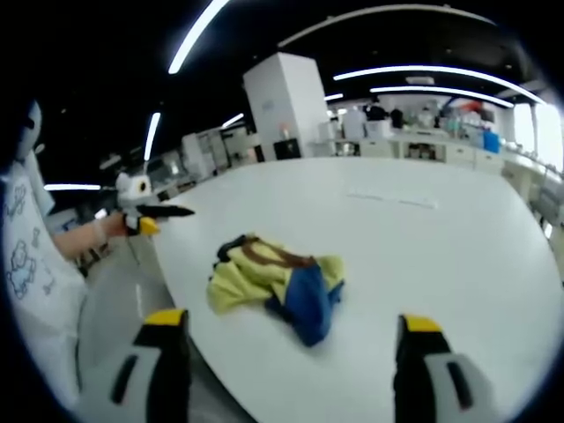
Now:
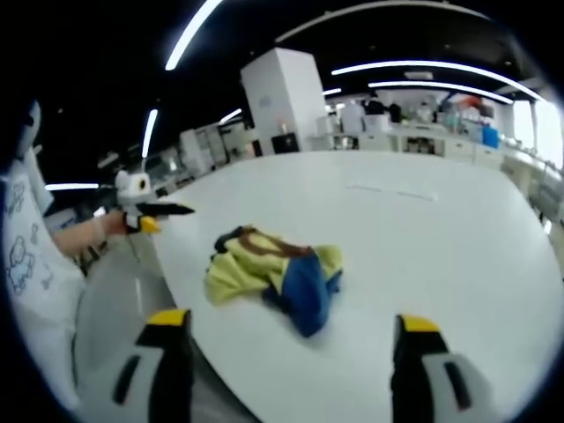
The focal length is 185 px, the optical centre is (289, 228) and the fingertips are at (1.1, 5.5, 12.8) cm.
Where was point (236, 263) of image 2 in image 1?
[239, 272]
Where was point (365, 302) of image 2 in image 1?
[366, 312]
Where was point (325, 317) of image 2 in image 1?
[327, 328]
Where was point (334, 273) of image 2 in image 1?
[336, 284]
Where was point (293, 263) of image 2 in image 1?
[296, 273]
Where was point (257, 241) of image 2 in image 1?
[260, 251]
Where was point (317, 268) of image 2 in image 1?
[320, 278]
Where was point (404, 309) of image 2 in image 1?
[407, 311]
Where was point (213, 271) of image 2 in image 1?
[216, 280]
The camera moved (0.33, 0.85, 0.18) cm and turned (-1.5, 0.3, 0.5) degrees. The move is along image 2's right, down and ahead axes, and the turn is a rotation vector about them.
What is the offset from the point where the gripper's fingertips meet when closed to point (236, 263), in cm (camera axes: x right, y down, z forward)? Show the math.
In image 1: (239, 272)
Lens distortion: small
Corrected for the turn = (239, 272) rotated by (1.5, -0.3, -0.5) degrees = (239, 267)
Shift in y = 267 − 263 = 4 px, too small to triangulate
Depth by eye ≈ 31.3 cm
Right of the camera ≈ -9.4 cm
Down from the camera ≈ 6.2 cm
Offset = (right, down, depth) − fingertips = (-9.4, 6.2, 31.3) − (1.1, 5.5, 12.8) = (-10.5, 0.7, 18.5) cm
Would closing now pinch that exact spot? no
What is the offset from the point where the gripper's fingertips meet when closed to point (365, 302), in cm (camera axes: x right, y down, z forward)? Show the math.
In image 1: (366, 312)
Lens distortion: too large to triangulate
Depth by eye ≈ 22.7 cm
Right of the camera ≈ 10.4 cm
Down from the camera ≈ 10.4 cm
Offset = (right, down, depth) − fingertips = (10.4, 10.4, 22.7) − (1.1, 5.5, 12.8) = (9.3, 4.9, 9.9) cm
Would closing now pinch that exact spot? no
